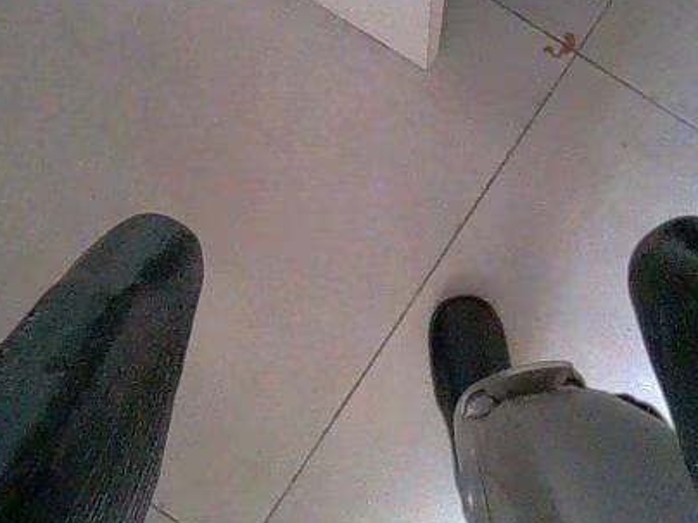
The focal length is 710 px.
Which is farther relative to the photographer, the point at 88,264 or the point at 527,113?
the point at 527,113

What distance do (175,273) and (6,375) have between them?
28 mm

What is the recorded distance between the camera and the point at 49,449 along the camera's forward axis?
61 mm

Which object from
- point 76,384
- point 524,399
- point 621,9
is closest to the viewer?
point 76,384

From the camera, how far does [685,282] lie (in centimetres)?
8.8

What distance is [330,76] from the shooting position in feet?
2.035

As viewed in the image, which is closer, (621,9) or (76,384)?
(76,384)

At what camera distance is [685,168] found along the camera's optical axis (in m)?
0.603

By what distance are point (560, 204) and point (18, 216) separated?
49.6 centimetres

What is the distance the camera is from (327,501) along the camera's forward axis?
642mm

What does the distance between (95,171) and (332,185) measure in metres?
0.220

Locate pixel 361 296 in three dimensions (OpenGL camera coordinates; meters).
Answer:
(0.012, -0.030, -0.633)

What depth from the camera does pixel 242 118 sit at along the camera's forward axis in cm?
63.4

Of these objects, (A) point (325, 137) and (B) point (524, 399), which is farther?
(A) point (325, 137)

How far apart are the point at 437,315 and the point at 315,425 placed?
0.484 feet

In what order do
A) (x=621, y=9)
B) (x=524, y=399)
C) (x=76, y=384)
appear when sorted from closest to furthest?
1. (x=76, y=384)
2. (x=524, y=399)
3. (x=621, y=9)

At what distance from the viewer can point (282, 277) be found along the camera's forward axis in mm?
638

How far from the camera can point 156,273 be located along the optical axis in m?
0.086

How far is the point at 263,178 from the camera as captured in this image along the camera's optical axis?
63.6cm

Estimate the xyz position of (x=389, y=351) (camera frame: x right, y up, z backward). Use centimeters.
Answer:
(3.7, -8.0, -63.5)

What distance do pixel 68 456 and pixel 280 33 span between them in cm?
60.3

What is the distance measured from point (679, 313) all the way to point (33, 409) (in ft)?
0.249

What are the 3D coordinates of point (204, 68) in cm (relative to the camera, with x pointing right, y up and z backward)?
(-13.1, 17.6, -63.5)
